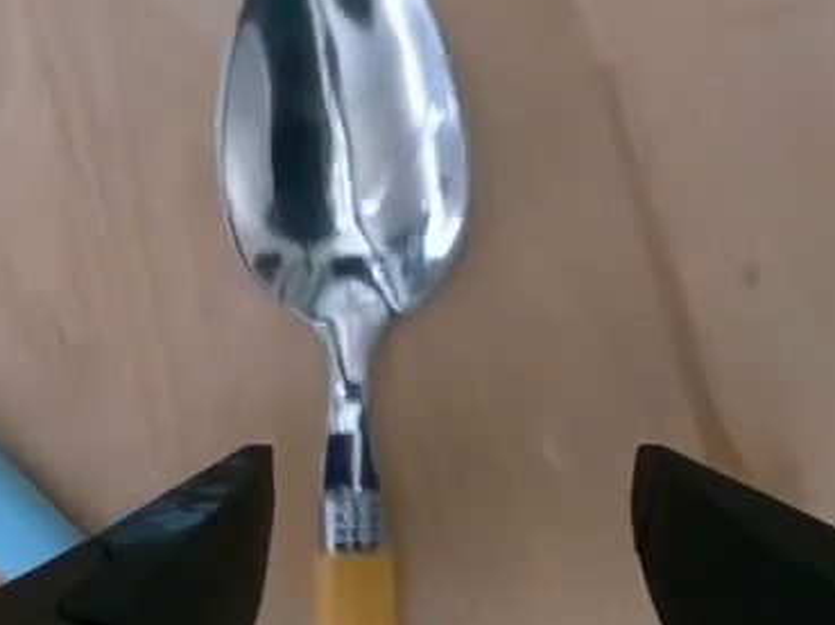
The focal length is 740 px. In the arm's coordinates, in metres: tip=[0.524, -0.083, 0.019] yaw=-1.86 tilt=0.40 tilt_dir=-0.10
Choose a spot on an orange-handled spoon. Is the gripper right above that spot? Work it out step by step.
Orange-handled spoon: pixel (340, 286)
Going straight down, the gripper lands at: (453, 476)
Offset right in the image ≈ -0.018 m
Offset up in the image ≈ 0.031 m
Image right, in the arm's axes = (cos(yaw), sin(yaw)) = (cos(-1.86), sin(-1.86)) = (-0.285, -0.958)
Image up, in the arm's axes = (-sin(yaw), cos(yaw)) = (0.958, -0.285)
Move = offset right × image right + offset up × image up = -0.018 × (-0.285, -0.958) + 0.031 × (0.958, -0.285) = (0.035, 0.008) m
New position = tip + move = (0.524, -0.083) + (0.035, 0.008) = (0.559, -0.075) m
Length of the move = √(0.035² + 0.008²) = 0.036 m
Lined up (within 0.02 m)? 0.036 ≥ 0.02, so no
